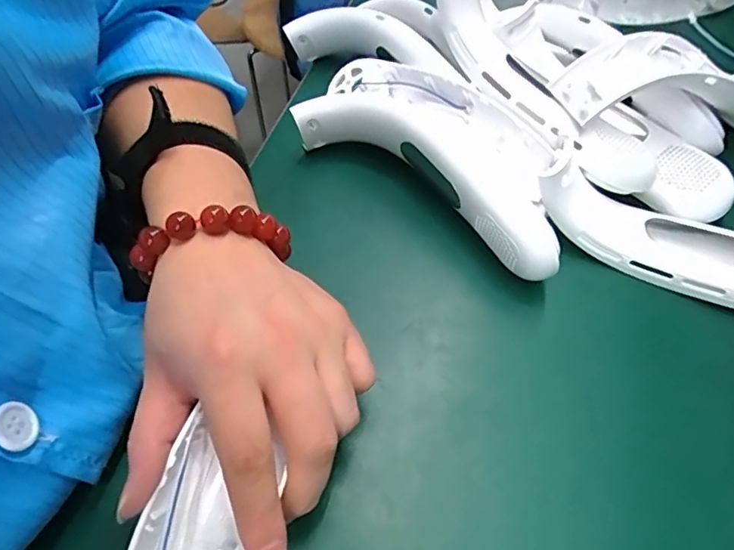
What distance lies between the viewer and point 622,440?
0.273m

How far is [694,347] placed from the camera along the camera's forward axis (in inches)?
11.66

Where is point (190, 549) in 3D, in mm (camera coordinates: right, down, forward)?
(-75, 117, 222)

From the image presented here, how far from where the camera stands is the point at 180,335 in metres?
0.215

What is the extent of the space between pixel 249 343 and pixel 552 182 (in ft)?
0.648

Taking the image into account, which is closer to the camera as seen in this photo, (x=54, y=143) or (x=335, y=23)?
(x=54, y=143)

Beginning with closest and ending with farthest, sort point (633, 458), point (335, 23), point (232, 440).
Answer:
1. point (232, 440)
2. point (633, 458)
3. point (335, 23)

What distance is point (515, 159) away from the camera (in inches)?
13.07

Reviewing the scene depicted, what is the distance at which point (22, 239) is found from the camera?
8.61 inches

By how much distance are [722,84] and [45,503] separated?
416mm

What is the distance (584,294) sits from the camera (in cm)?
32.5

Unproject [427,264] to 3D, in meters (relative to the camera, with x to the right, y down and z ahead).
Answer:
(0.039, -0.007, 0.337)

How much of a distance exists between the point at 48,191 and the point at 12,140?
0.024m

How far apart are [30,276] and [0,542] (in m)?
0.105

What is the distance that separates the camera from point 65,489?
0.228 m

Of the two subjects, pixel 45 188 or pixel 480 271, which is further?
pixel 480 271

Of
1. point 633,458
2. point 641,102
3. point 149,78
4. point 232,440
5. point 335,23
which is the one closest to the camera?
point 232,440

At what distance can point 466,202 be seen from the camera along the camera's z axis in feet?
1.035

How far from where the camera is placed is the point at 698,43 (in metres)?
0.344

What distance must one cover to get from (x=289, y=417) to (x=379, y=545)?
9.3cm

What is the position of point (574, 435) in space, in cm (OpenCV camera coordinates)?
(11.2, 8.6, 27.8)

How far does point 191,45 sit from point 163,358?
0.670ft
